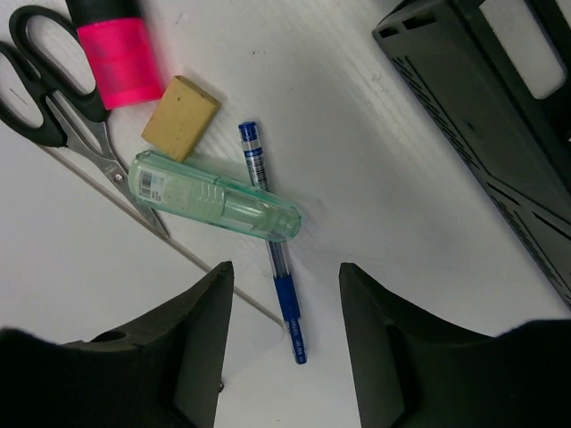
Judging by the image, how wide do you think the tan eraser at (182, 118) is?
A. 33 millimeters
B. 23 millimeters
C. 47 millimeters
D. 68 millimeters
B. 23 millimeters
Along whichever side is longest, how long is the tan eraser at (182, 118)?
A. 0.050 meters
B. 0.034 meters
B. 0.034 meters
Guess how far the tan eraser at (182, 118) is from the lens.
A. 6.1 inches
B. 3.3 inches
A. 6.1 inches
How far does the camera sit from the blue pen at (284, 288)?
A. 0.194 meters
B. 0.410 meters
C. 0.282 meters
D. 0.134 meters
A. 0.194 meters
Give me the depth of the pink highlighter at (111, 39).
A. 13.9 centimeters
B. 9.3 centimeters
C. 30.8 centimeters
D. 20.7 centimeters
A. 13.9 centimeters
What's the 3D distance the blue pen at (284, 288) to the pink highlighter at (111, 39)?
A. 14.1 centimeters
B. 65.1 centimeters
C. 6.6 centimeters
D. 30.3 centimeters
A. 14.1 centimeters
